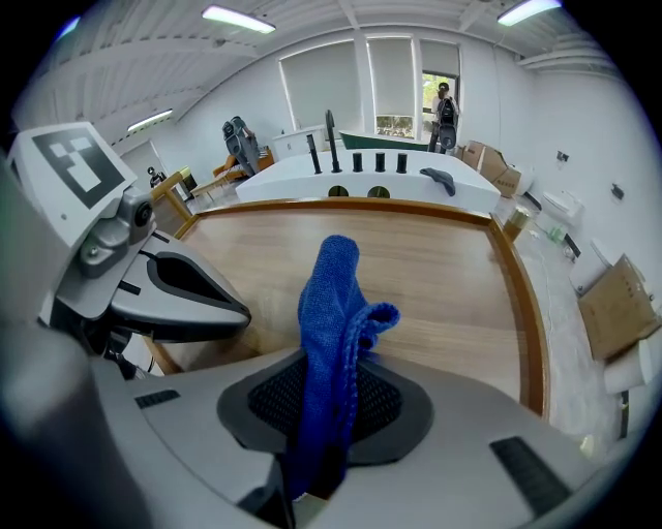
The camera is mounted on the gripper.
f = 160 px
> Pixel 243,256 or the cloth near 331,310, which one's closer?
The cloth near 331,310.
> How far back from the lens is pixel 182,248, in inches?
4.3 inches.
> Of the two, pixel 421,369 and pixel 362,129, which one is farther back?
Pixel 362,129.
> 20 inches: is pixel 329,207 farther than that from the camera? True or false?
False.
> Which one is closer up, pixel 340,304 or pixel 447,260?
Pixel 340,304.
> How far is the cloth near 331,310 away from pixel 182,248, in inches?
5.5 inches.
